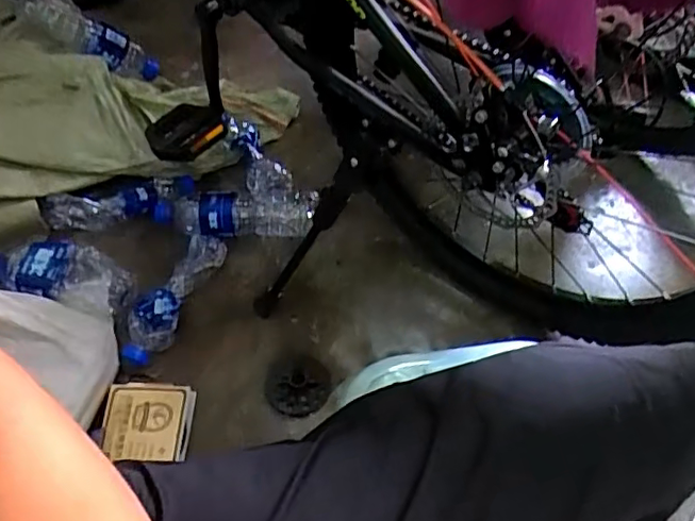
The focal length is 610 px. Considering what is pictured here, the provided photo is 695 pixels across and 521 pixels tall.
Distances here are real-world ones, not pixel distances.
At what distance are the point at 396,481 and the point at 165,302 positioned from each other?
1.591 feet

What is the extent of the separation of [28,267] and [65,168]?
0.520 ft

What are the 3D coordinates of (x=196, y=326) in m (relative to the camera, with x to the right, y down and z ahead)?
(-0.194, 0.086, 0.785)

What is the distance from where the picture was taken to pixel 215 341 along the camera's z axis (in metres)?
0.773

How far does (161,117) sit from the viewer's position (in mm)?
908

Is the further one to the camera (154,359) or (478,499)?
(154,359)

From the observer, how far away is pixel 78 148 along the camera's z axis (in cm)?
88.3

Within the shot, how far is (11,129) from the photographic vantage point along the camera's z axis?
0.872m

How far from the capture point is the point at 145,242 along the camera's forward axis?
883 millimetres

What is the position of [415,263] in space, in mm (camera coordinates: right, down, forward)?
(95, 4, 850)

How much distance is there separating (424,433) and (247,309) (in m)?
0.455

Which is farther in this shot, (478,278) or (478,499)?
(478,278)

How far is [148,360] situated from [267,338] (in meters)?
0.148

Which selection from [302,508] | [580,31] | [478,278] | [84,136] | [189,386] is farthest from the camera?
[84,136]

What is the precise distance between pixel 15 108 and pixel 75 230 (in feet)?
0.656

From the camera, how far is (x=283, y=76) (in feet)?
3.692

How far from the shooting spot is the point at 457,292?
821 millimetres

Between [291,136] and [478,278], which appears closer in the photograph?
[478,278]

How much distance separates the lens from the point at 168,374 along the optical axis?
0.752 metres

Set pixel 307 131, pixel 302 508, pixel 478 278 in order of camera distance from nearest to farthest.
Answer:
pixel 302 508 < pixel 478 278 < pixel 307 131

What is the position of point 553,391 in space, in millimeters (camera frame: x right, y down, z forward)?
(139, 89, 411)

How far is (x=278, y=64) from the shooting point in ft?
3.539

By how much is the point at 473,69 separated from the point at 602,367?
34.9cm
